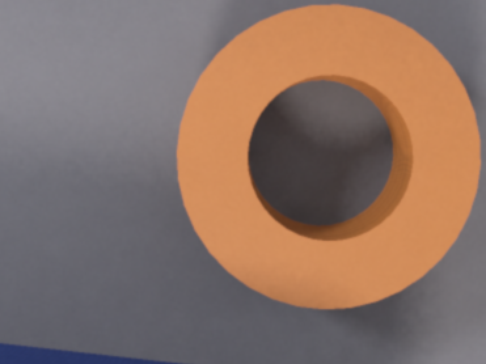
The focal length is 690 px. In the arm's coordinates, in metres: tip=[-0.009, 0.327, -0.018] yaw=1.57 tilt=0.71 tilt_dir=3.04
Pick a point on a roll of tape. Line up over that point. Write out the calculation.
Roll of tape: at (410, 191)
Going straight down, the gripper lands at: (285, 180)
Error right in the picture ~ 0.023 m
Error up in the picture ~ -0.001 m
Picture right, in the arm's axes = (cos(yaw), sin(yaw)) = (cos(1.57), sin(1.57)) = (0.001, 1.000)
Picture up, in the arm's axes = (-sin(yaw), cos(yaw)) = (-1.000, 0.001)
Move = error right * picture right + error up * picture up = 0.023 * (0.001, 1.000) + (-0.001) * (-1.000, 0.001) = (0.001, 0.023) m
New position = tip + move = (-0.009, 0.327) + (0.001, 0.023) = (-0.008, 0.350) m
Distance to move = sqrt(0.001**2 + 0.023**2) = 0.023 m
Lined up to begin with (within 0.02 m)? 0.023 >= 0.02, so no
